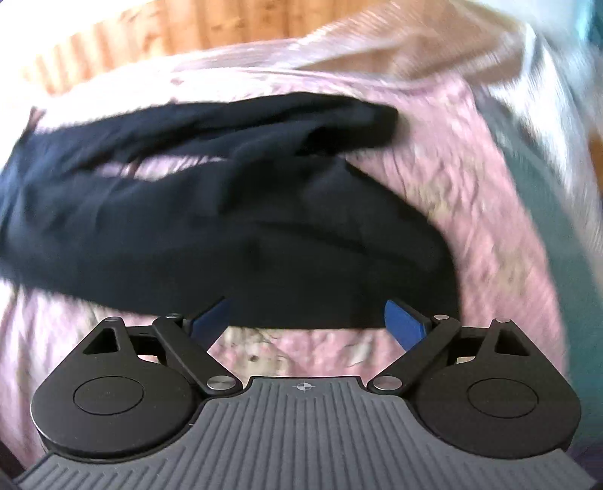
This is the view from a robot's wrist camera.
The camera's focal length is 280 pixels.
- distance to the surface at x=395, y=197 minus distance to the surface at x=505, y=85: -122 mm
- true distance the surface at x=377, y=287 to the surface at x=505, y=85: 514 mm
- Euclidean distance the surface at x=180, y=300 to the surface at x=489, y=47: 660 mm
